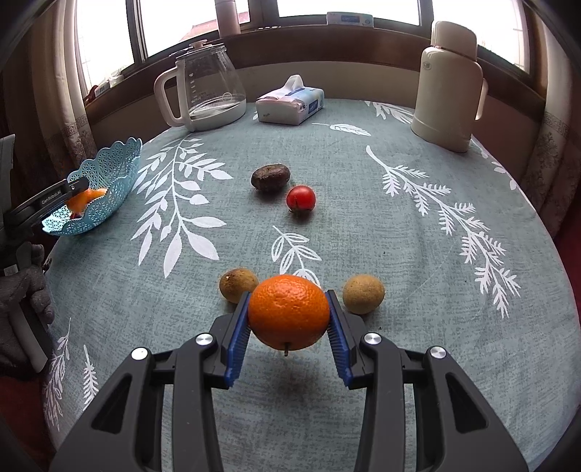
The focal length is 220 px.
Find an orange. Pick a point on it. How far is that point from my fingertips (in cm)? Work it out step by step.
Where the fingertips would meet: at (290, 301), depth ≈ 12.9 cm
Orange: at (287, 307), depth ≈ 8.9 cm
Forward = object depth - fingertip depth = 8.9 - 12.9 = -4.0 cm
Right of the fingertips ≈ -0.2 cm
Down from the fingertips ≈ -0.9 cm
Distance = sqrt(forward^2 + right^2 + down^2) = sqrt((-4.0)^2 + (-0.2)^2 + (-0.9)^2) = 4.1 cm
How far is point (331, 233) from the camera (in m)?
0.192
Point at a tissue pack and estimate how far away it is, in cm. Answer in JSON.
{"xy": [291, 104], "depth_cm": 34.0}
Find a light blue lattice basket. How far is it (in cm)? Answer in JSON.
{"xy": [113, 167], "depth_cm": 30.5}
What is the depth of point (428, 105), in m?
0.280
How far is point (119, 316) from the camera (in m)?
0.146
